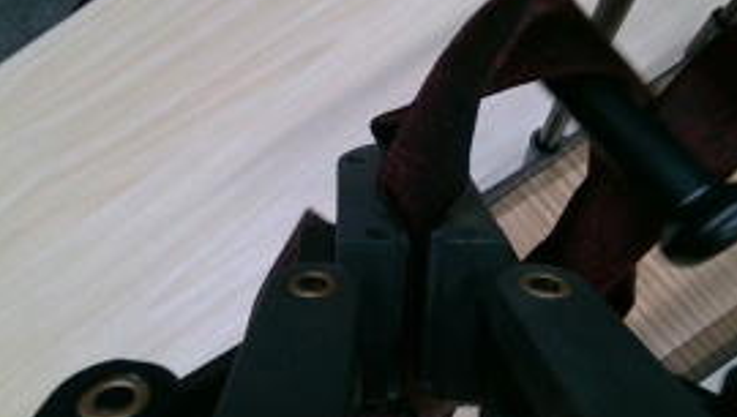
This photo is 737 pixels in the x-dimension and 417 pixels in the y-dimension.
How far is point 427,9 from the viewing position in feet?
0.981

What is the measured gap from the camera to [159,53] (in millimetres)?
317

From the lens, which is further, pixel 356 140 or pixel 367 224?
pixel 356 140

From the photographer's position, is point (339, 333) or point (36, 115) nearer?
point (339, 333)

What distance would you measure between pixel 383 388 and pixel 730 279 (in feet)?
0.663

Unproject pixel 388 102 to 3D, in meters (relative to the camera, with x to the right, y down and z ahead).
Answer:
(0.010, -0.052, 0.288)

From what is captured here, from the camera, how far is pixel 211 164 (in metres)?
0.293

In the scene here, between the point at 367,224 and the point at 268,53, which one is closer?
the point at 367,224

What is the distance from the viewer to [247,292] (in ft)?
0.892

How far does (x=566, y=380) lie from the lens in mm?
60

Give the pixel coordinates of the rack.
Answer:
(651, 162)

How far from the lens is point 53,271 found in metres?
0.290

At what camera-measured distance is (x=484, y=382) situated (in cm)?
8.4

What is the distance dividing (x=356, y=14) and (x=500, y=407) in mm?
260

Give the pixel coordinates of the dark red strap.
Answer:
[487, 74]

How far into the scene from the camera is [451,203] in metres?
0.096

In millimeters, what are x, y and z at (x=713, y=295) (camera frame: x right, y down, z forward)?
(135, 34, 234)

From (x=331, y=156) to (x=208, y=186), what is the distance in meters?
0.063

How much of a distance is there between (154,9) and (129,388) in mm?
308
